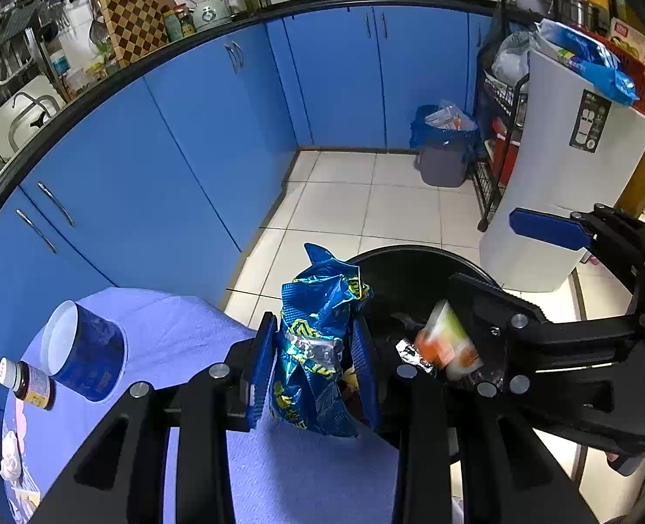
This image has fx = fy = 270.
Seen from the camera, the lilac tablecloth @ (305, 479) lies at a depth of 11 cm.
The point at (224, 195) has a depth from the camera of 79 cm.
Of the snack wrapper @ (319, 353) and the point at (120, 392), the lower depth value goes to the snack wrapper @ (319, 353).
The distance from the camera to the point at (379, 171) comes out to 117 cm.
Of the point at (366, 156) and the point at (156, 203), the one with the larger depth is the point at (366, 156).
The segment joining the snack wrapper @ (319, 353) and the lilac tablecloth @ (305, 479) has a length of 9 cm.
For the point at (330, 369) versus the point at (494, 394), closer to the camera is the point at (494, 394).
